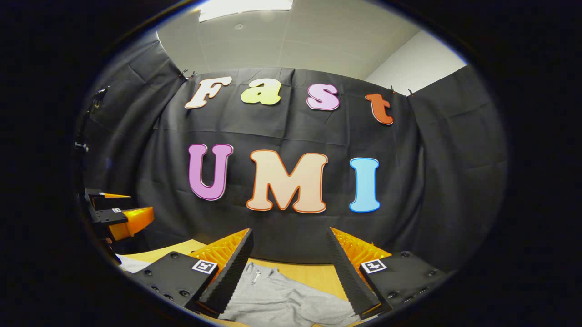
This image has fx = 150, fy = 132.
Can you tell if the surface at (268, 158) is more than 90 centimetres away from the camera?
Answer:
nope
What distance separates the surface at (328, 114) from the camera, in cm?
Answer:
Approximately 77.8 centimetres.
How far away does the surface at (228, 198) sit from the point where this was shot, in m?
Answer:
I'd estimate 0.646 metres.
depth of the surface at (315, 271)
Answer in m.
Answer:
That's 0.509 metres.
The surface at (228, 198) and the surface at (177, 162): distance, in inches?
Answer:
They're about 15.0 inches apart.
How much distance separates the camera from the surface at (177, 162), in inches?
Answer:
Estimated at 24.5 inches.
